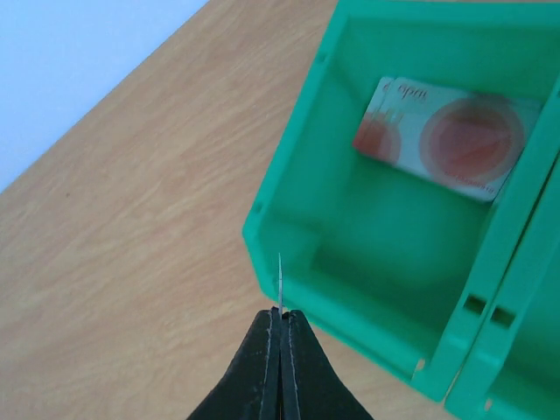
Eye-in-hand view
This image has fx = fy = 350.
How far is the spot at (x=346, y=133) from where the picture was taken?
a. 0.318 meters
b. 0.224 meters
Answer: b
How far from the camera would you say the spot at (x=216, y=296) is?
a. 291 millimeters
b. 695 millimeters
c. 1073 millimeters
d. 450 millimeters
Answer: a
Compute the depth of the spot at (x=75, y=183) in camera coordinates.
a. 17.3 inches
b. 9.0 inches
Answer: a
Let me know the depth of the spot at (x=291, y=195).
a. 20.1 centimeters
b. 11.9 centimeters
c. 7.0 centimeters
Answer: a
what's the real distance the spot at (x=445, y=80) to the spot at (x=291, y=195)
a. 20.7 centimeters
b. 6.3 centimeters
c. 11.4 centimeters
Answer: c
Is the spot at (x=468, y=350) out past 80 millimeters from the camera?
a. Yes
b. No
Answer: a
